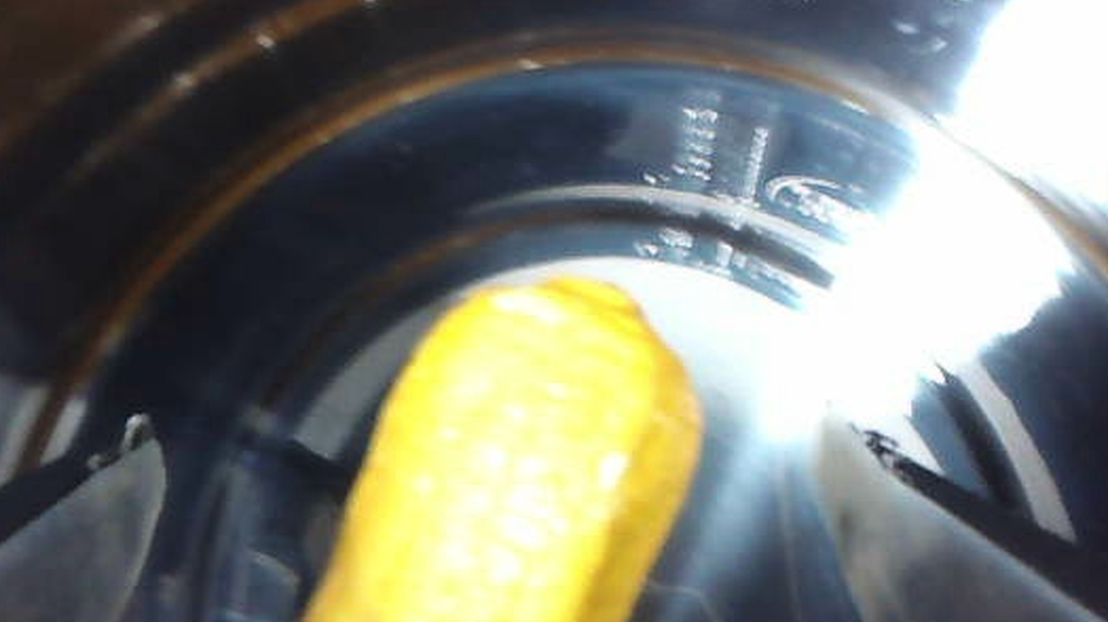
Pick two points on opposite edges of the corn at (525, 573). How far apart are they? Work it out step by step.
Physical span: about 3.9 cm
Opposite edges: (349, 498), (629, 617)
Apparent span = sqrt((629 - 349)^2 + (617 - 498)^2) = 304 px
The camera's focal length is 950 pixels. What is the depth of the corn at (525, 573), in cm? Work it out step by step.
Depth = focal length * physical span / apparent span = 950 * 3.9 / 304 = 12.2 cm
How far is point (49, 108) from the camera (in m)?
0.126
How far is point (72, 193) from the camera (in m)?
0.136
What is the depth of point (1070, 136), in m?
0.129
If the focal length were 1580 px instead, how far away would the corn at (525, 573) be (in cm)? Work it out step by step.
Depth = focal length * physical span / apparent span = 1580 * 3.9 / 304 = 20.3 cm
